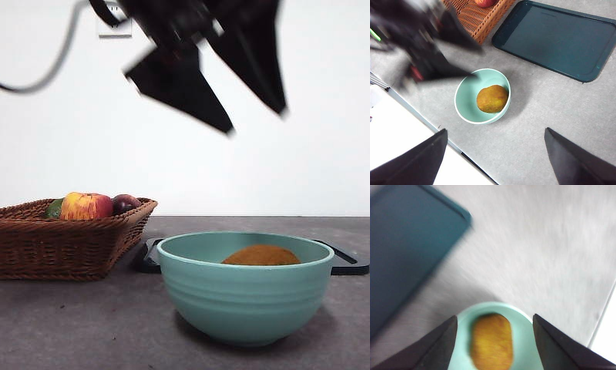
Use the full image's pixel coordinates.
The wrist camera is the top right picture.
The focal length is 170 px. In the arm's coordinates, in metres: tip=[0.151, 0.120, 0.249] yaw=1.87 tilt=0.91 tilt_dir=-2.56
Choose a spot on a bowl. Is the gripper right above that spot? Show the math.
Bowl: pixel (464, 101)
Spot straight below the gripper: (537, 165)
Offset right in the picture ~ -0.141 m
Offset up in the picture ~ 0.128 m
Picture right, in the arm's axes = (cos(yaw), sin(yaw)) = (cos(1.87), sin(1.87)) = (-0.295, 0.956)
Picture up, in the arm's axes = (-sin(yaw), cos(yaw)) = (-0.956, -0.295)
Move = offset right * picture right + offset up * picture up = -0.141 * (-0.295, 0.956) + 0.128 * (-0.956, -0.295) = (-0.081, -0.173) m
New position = tip + move = (0.151, 0.120) + (-0.081, -0.173) = (0.070, -0.053) m
Length of the move = sqrt((-0.081)**2 + (-0.173)**2) = 0.191 m
Lined up (within 0.02 m)? 0.191 >= 0.02, so no
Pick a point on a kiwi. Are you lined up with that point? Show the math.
Kiwi: pixel (492, 98)
Spot straight below the gripper: (537, 165)
Offset right in the picture ~ -0.070 m
Offset up in the picture ~ 0.117 m
Picture right, in the arm's axes = (cos(yaw), sin(yaw)) = (cos(1.87), sin(1.87)) = (-0.295, 0.956)
Picture up, in the arm's axes = (-sin(yaw), cos(yaw)) = (-0.956, -0.295)
Move = offset right * picture right + offset up * picture up = -0.070 * (-0.295, 0.956) + 0.117 * (-0.956, -0.295) = (-0.091, -0.101) m
New position = tip + move = (0.151, 0.120) + (-0.091, -0.101) = (0.060, 0.019) m
Length of the move = sqrt((-0.091)**2 + (-0.101)**2) = 0.136 m
Lined up (within 0.02 m)? 0.136 >= 0.02, so no
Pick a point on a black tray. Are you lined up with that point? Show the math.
Black tray: pixel (554, 38)
Spot straight below the gripper: (537, 165)
Offset right in the picture ~ 0.068 m
Offset up in the picture ~ 0.270 m
Picture right, in the arm's axes = (cos(yaw), sin(yaw)) = (cos(1.87), sin(1.87)) = (-0.295, 0.956)
Picture up, in the arm's axes = (-sin(yaw), cos(yaw)) = (-0.956, -0.295)
Move = offset right * picture right + offset up * picture up = 0.068 * (-0.295, 0.956) + 0.270 * (-0.956, -0.295) = (-0.278, -0.015) m
New position = tip + move = (0.151, 0.120) + (-0.278, -0.015) = (-0.127, 0.105) m
Length of the move = sqrt((-0.278)**2 + (-0.015)**2) = 0.278 m
Lined up (within 0.02 m)? 0.278 >= 0.02, so no
